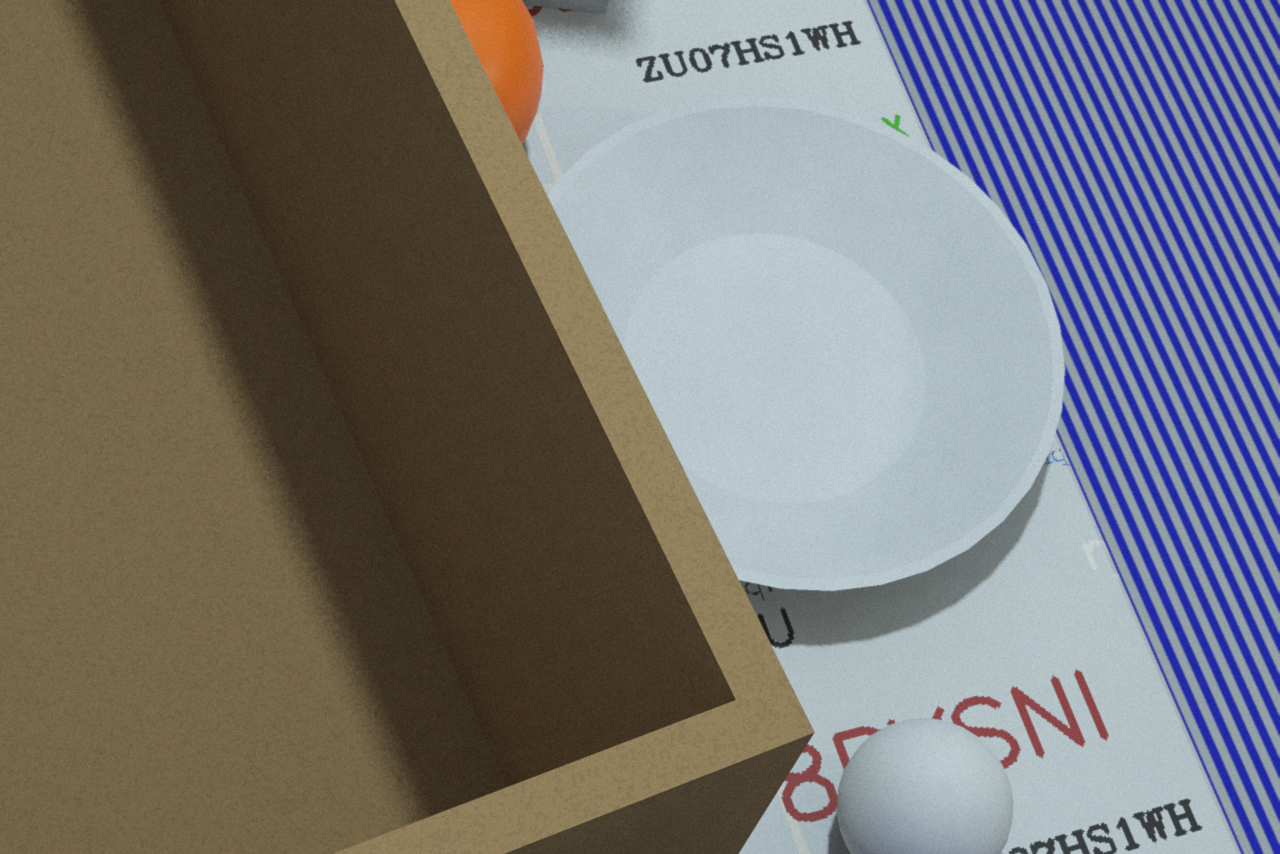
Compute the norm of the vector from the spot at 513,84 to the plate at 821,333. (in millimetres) Around 103 mm.
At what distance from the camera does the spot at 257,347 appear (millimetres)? Around 608 mm.
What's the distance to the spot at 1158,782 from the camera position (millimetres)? Around 596 mm.
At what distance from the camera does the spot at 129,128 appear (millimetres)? Around 632 mm.
